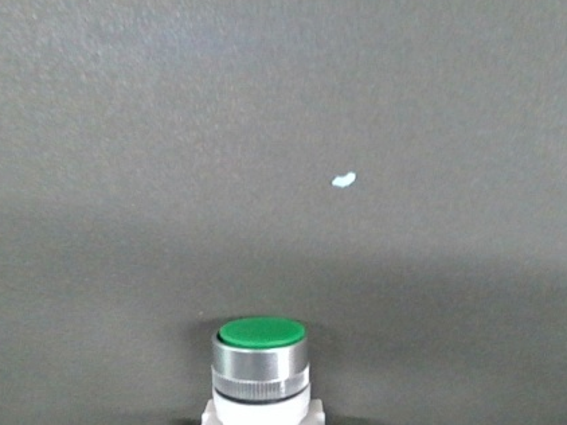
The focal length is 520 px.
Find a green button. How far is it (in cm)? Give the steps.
Location: (262, 332)
Edge pixels: (219, 333), (305, 333)
Apparent size = 305 - 219 = 86 px
Real size ≈ 2.4 cm
Distance from the camera = focal length · real size / apparent size = 520 · 2.4 / 86 = 14.5 cm
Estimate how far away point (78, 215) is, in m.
0.154
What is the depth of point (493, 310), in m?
0.160
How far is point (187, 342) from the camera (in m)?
0.163
